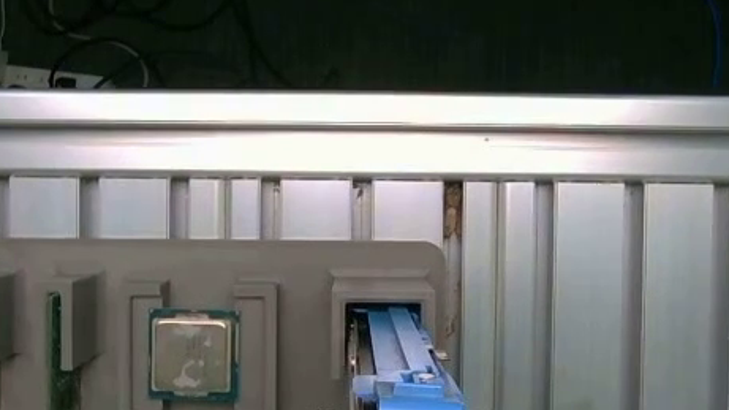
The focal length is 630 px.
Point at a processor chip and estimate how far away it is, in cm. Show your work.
Location: (195, 342)
Edge pixels: (193, 311), (193, 398)
Apparent span = 398 − 311 = 87 px
True span ≈ 3.6 cm
Depth = focal length × true span ÷ apparent span = 630 × 3.6 ÷ 87 = 26.1 cm
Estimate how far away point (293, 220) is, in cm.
27.3
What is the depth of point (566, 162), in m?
0.27
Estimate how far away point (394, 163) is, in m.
0.27
